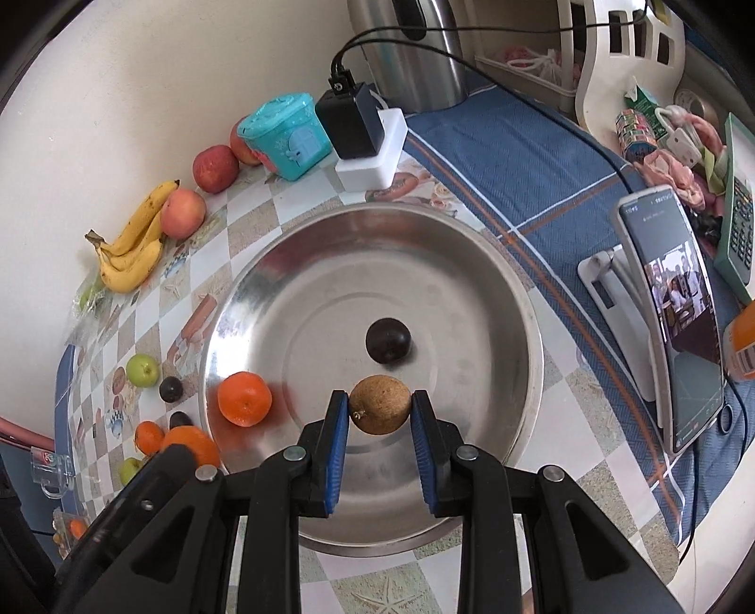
(1) Is the breadth of the dark plum smaller than 0.05m? (Y/N)
Solution: Y
(2) Guess how far the white block is from the lens.
Solution: 0.236m
(3) Which has the larger depth value, the brown round fruit or the stand?
Solution: the stand
